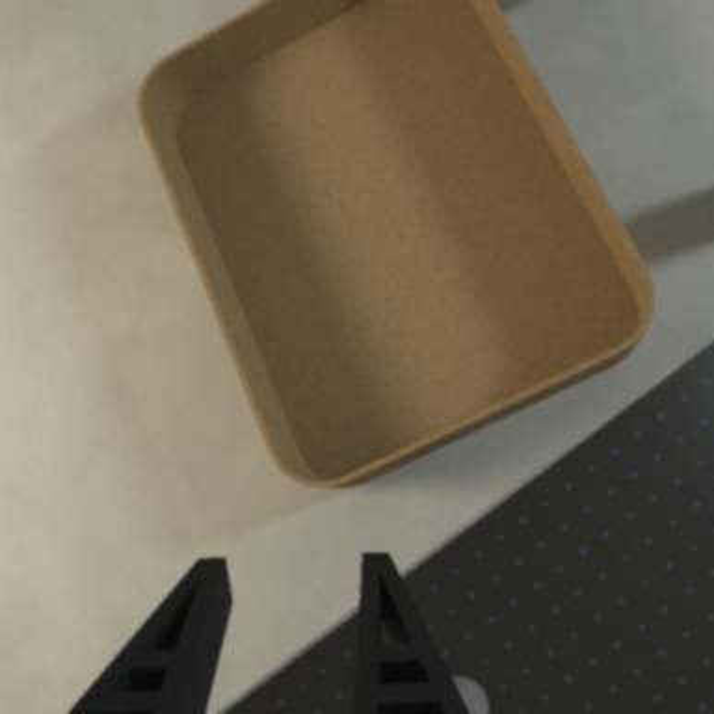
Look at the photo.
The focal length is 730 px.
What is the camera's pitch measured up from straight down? 18°
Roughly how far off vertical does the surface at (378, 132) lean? 90°
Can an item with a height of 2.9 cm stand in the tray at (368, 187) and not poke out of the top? yep
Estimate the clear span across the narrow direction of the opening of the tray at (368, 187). 20.9 cm
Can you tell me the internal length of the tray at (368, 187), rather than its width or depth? 27.6 cm
